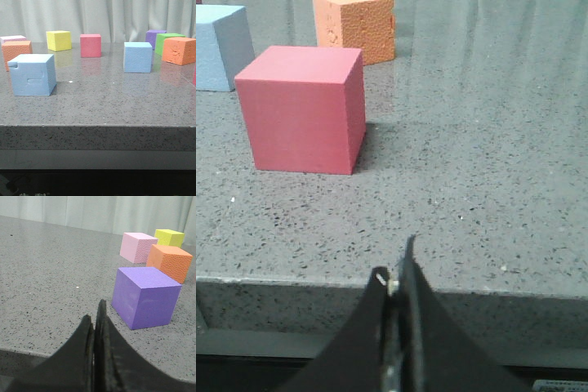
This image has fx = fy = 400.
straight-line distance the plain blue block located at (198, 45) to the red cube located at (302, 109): 176 mm
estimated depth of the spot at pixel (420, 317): 84 mm
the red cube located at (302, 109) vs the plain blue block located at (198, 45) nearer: The red cube
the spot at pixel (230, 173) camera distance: 253 mm
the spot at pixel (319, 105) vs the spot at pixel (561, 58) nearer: The spot at pixel (319, 105)
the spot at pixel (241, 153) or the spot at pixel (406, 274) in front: The spot at pixel (406, 274)
